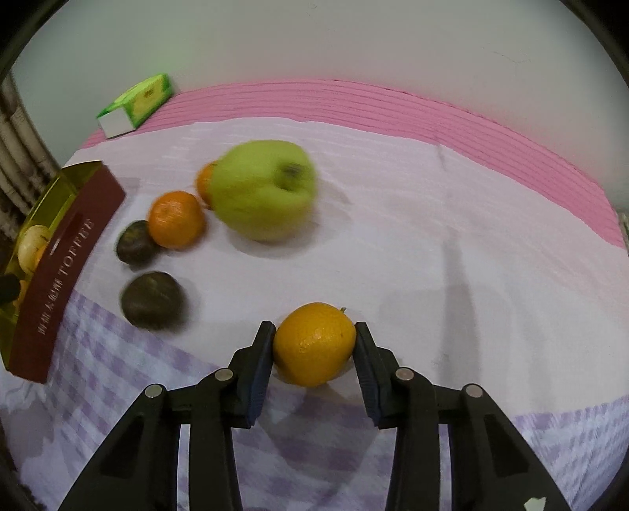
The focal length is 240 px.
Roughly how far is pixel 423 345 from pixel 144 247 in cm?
18.8

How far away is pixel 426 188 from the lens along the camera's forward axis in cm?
17.3

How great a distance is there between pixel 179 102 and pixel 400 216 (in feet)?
1.352

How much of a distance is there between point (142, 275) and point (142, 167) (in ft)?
0.581

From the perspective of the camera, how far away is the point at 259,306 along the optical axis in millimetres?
135

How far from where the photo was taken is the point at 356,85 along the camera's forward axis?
27.3cm

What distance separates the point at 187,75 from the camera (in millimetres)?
296

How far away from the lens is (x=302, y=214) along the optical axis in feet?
0.412

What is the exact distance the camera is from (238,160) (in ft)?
0.353

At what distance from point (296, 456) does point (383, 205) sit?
16.8cm

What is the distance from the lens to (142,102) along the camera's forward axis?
0.866ft

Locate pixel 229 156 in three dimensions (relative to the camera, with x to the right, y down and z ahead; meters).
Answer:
(-0.043, -0.057, 0.111)

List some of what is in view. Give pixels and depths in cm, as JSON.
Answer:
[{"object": "green apple", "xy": [263, 189], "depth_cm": 10.7}, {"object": "pink cloth", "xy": [433, 114], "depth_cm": 24.4}, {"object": "orange", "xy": [313, 344], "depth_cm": 9.4}]

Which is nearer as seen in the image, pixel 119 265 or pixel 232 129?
pixel 119 265

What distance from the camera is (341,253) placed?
0.490ft

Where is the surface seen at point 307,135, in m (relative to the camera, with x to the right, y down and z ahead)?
(-0.005, -0.128, 0.214)

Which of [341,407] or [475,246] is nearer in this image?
[341,407]

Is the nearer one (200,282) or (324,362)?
(324,362)
